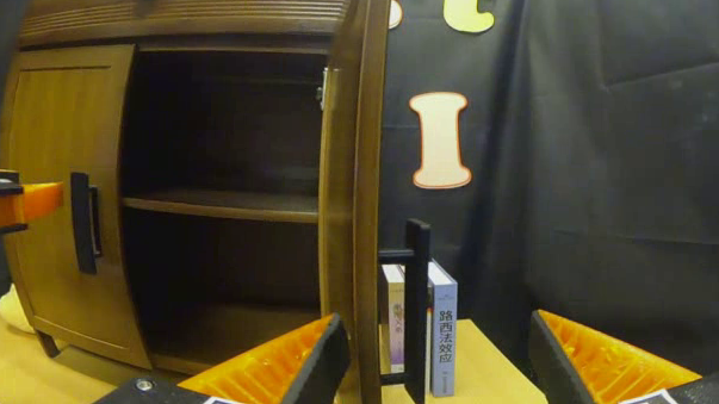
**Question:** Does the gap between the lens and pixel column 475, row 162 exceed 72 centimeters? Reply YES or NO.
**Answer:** YES

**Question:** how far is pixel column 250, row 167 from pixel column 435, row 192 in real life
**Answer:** Roughly 58.5 centimeters in a straight line.

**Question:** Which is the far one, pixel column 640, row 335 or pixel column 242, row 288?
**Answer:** Pixel column 242, row 288 is further away.

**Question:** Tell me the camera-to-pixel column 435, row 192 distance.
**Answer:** 115.1 centimeters.

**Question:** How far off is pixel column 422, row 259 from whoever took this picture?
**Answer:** 20.7 centimeters or so.

